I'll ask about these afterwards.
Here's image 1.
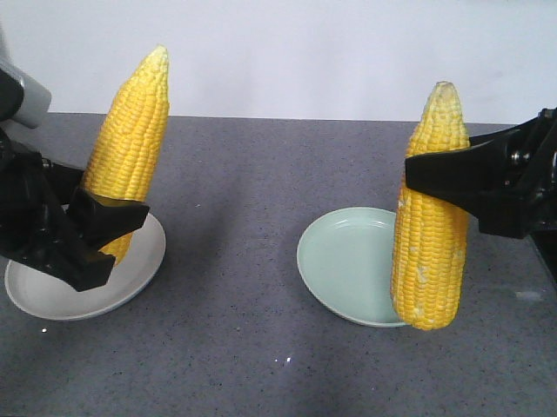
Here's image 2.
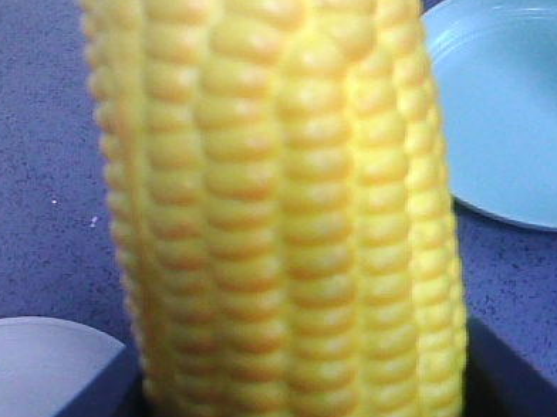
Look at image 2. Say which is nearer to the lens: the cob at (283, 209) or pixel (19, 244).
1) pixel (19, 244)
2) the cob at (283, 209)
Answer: 2) the cob at (283, 209)
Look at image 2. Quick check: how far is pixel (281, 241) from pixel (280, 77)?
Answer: 1.9 cm.
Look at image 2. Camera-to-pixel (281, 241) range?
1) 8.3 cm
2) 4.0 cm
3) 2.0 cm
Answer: 1) 8.3 cm
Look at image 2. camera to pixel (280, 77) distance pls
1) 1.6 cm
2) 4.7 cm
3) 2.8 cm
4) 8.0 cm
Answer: 4) 8.0 cm
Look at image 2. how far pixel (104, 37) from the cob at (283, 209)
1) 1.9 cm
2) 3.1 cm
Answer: 2) 3.1 cm
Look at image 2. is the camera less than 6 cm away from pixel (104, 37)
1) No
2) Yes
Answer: 1) No
